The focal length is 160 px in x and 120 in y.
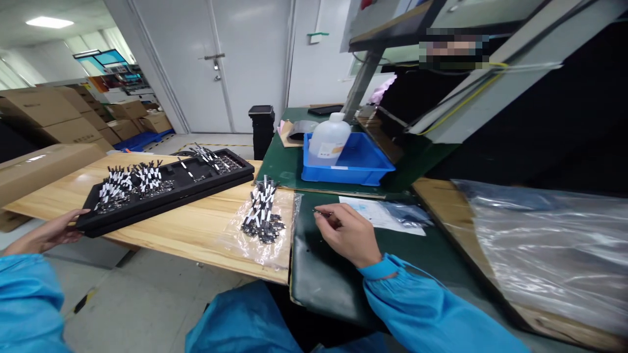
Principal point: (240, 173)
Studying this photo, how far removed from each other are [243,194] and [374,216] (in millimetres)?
337

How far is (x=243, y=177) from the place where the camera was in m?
0.52

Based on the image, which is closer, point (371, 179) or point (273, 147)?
point (371, 179)

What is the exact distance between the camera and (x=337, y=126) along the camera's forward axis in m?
0.42

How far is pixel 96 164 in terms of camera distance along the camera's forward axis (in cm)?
78.5

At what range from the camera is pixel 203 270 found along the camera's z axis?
889mm

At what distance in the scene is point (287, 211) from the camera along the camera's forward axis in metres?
0.41

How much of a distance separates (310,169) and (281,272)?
33.3 cm

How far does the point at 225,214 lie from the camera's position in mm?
426

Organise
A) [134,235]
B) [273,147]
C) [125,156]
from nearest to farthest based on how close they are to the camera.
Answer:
[134,235] → [273,147] → [125,156]

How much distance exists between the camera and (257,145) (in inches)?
47.54

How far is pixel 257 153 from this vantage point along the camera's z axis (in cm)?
122.2

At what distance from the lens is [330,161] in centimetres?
49.5

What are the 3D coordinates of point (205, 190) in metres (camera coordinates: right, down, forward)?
(-0.110, 0.071, 0.484)

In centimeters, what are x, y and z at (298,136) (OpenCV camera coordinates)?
(26.3, -21.9, 70.9)

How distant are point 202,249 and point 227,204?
16.0 centimetres

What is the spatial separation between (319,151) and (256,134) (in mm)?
774

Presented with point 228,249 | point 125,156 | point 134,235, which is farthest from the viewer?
point 125,156

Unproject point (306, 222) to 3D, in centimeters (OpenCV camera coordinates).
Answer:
(15.9, 15.8, 37.6)

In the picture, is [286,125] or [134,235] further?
[286,125]

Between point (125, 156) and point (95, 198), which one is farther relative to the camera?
point (125, 156)

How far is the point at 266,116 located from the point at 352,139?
62.6cm

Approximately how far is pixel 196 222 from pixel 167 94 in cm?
278.0
